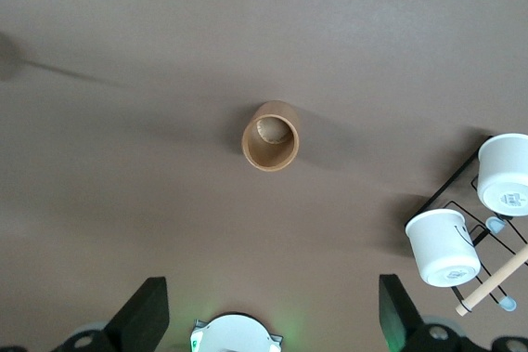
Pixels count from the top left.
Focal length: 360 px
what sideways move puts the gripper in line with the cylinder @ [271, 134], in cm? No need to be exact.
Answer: left: 3 centimeters
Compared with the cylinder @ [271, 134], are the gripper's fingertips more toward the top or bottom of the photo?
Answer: bottom
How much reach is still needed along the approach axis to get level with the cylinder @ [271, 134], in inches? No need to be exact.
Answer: roughly 17 inches
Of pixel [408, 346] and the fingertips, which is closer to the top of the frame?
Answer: the fingertips
